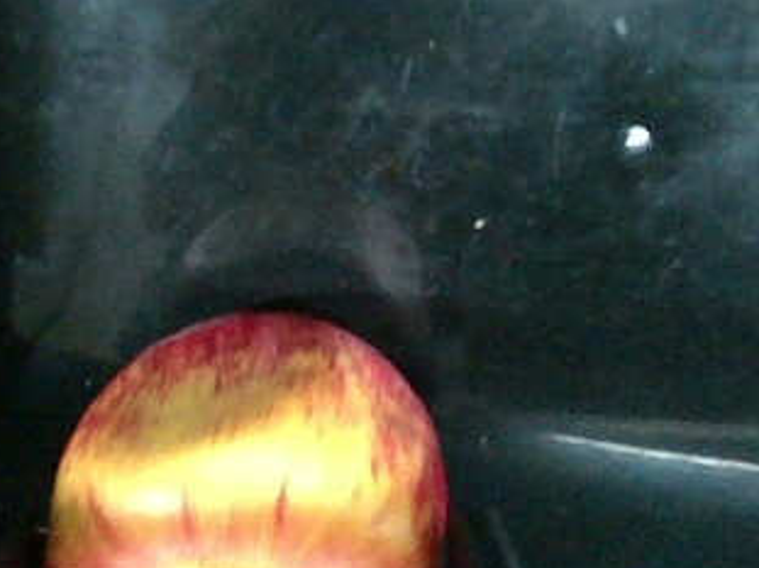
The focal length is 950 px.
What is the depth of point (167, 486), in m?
0.133
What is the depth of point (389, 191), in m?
0.181
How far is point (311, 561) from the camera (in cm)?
13.1
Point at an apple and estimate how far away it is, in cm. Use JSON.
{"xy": [247, 515], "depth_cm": 13.1}
